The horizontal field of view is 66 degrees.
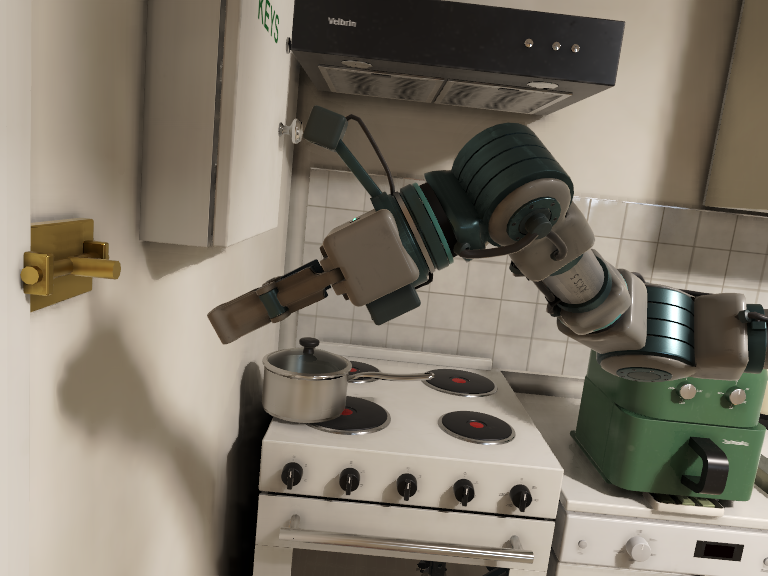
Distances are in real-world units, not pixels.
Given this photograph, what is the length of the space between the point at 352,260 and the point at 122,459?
1.314 ft

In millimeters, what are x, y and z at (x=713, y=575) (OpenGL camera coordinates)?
(618, -539, -1102)

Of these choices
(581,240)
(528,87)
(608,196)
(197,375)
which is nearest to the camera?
(581,240)

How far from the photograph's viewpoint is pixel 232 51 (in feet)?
1.874

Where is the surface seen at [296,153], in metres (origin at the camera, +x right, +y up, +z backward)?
(-0.231, 0.355, -1.553)

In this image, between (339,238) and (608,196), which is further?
(608,196)

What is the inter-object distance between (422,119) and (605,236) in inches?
22.97

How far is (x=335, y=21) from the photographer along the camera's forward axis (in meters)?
1.059

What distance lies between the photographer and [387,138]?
1547mm

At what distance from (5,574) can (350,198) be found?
125.4cm

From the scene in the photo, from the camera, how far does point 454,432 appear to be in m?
1.163

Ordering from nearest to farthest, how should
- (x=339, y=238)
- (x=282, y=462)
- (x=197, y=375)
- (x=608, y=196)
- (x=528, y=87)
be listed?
(x=339, y=238)
(x=197, y=375)
(x=282, y=462)
(x=528, y=87)
(x=608, y=196)

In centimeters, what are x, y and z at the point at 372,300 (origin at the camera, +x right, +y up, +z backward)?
(-0.8, -0.8, -38.9)

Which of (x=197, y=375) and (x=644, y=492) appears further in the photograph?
(x=644, y=492)

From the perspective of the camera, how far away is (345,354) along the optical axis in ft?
5.286

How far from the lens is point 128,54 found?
1.754 ft

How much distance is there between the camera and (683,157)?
1.559 m

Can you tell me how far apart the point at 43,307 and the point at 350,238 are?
0.228 meters

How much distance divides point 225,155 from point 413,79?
27.77 inches

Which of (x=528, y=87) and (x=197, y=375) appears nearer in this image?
(x=197, y=375)

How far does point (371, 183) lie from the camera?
40.4 cm

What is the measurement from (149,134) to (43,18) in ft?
0.607

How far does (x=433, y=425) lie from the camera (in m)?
1.203
